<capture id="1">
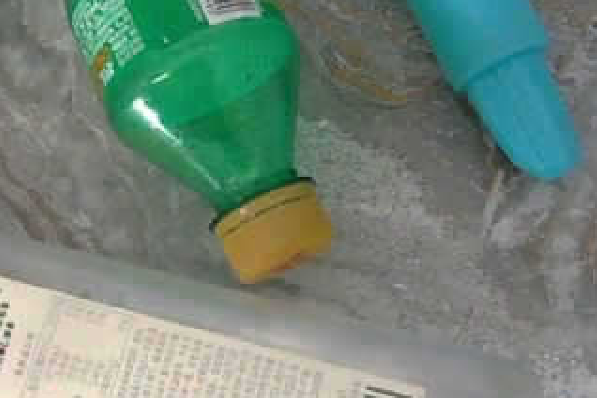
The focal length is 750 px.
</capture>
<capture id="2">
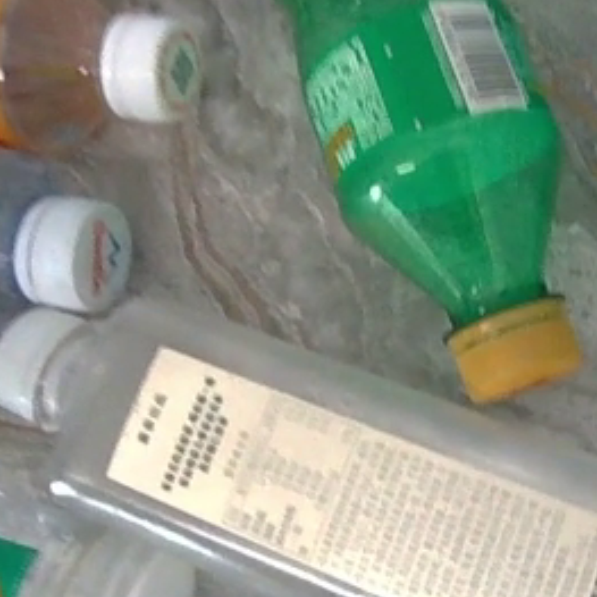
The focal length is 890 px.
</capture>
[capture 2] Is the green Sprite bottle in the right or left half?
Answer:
Right.
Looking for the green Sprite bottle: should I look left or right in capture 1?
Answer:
Left.
